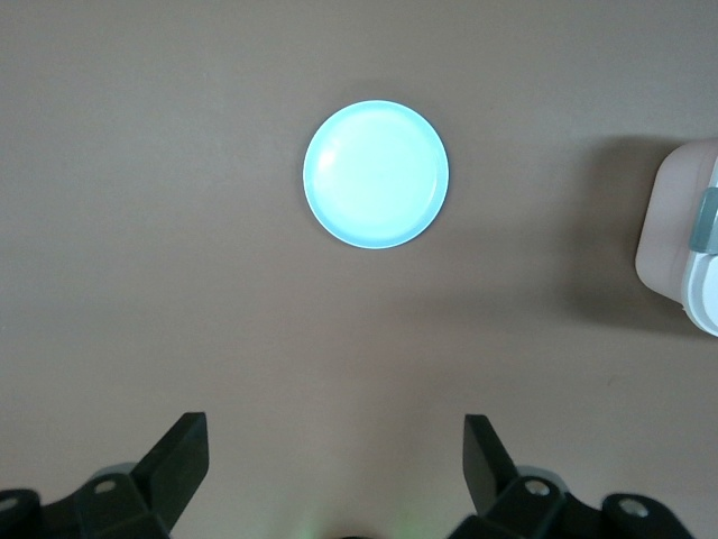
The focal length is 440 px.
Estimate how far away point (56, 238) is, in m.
0.594
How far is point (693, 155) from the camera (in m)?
0.490
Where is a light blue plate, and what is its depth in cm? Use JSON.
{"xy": [375, 162], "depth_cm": 56.4}
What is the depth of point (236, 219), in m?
0.585
